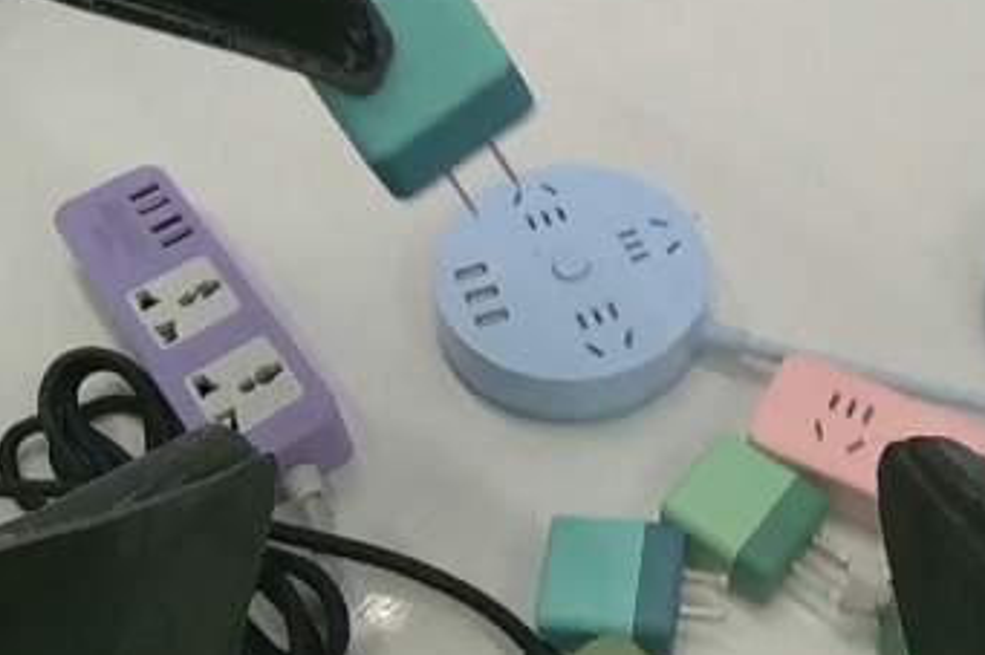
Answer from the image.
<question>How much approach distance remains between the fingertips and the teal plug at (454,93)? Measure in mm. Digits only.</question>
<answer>127</answer>
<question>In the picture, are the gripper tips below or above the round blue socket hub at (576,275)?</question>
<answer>below</answer>
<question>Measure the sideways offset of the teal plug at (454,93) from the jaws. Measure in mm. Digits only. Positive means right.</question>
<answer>-29</answer>
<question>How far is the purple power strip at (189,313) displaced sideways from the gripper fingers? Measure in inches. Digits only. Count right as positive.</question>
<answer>-5.9</answer>
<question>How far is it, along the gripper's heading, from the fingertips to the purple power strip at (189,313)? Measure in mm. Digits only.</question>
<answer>194</answer>
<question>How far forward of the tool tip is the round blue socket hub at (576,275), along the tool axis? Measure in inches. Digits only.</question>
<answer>8.4</answer>
